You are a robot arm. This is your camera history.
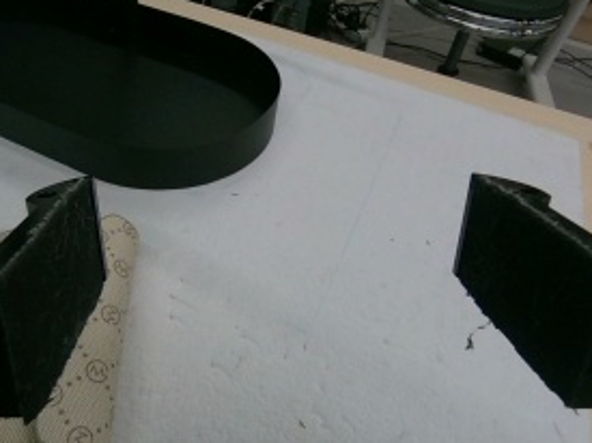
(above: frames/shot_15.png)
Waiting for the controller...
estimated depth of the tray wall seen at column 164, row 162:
0.25 metres
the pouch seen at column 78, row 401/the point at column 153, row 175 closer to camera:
the pouch seen at column 78, row 401
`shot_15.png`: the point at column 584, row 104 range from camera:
1.79 metres
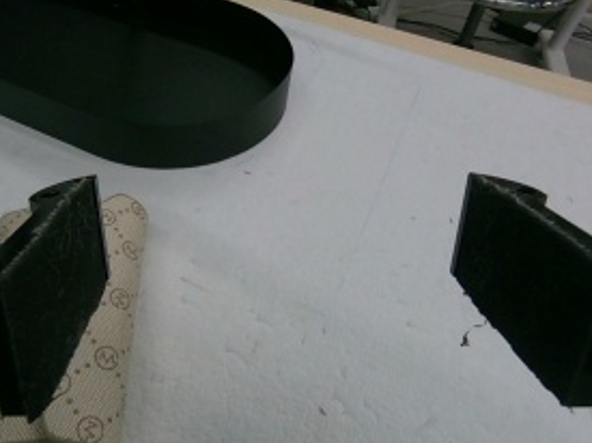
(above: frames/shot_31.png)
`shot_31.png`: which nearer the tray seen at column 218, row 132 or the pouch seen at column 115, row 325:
the pouch
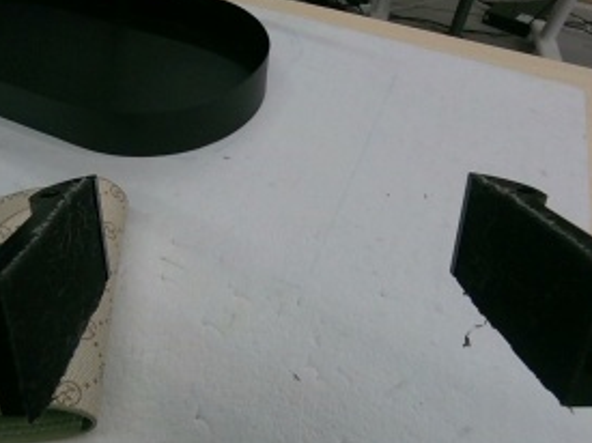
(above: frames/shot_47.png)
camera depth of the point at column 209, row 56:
0.34 metres
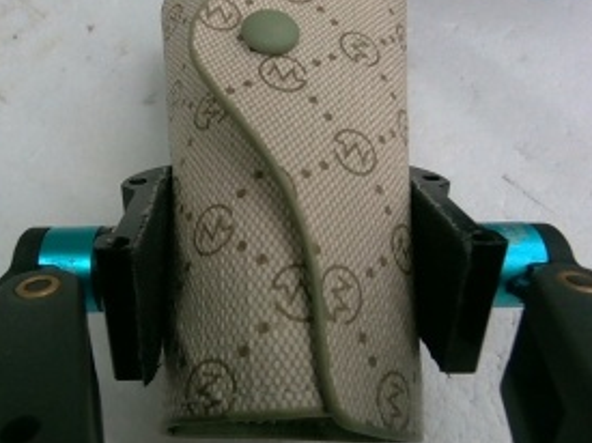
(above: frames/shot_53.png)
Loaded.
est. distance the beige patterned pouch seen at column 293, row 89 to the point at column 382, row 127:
0.02 metres
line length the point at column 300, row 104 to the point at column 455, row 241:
0.03 metres
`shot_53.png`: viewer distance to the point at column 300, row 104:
0.08 metres
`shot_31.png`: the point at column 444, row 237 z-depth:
0.25 metres
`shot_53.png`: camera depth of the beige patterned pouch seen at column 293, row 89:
0.08 metres
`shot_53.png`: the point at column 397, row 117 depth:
0.09 metres
